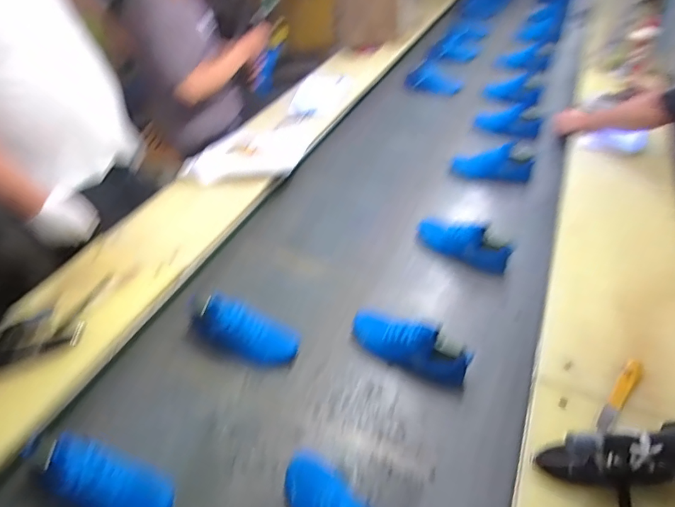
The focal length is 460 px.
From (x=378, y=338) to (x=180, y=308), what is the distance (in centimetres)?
45.5

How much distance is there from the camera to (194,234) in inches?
46.02

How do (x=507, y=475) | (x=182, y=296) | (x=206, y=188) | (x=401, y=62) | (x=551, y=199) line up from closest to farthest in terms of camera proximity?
(x=507, y=475)
(x=182, y=296)
(x=206, y=188)
(x=551, y=199)
(x=401, y=62)

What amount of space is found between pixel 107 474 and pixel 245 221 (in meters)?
0.699

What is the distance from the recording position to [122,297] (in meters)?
1.027

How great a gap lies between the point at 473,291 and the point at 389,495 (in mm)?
541

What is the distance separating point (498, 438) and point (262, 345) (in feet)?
1.543

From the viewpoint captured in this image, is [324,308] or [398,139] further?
[398,139]

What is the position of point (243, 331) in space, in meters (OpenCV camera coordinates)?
(-0.191, 0.158, 0.928)

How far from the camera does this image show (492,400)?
0.854 meters

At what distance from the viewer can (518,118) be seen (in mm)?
1600

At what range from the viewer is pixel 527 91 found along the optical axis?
6.151 ft

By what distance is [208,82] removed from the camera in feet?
5.439

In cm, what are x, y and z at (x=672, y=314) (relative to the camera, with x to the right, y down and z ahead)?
(68.3, 12.5, 94.0)

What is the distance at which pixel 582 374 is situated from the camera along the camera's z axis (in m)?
0.827

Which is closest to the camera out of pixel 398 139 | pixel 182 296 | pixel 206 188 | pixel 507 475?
pixel 507 475

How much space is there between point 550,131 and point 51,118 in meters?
1.484

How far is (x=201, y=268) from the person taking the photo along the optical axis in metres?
1.080

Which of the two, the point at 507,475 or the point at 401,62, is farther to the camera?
the point at 401,62

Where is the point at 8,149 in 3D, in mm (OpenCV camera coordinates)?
(-721, -228, 998)

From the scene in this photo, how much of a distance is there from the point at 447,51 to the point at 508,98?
582 mm

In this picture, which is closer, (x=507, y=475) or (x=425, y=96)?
(x=507, y=475)

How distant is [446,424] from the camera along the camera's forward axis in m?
0.807
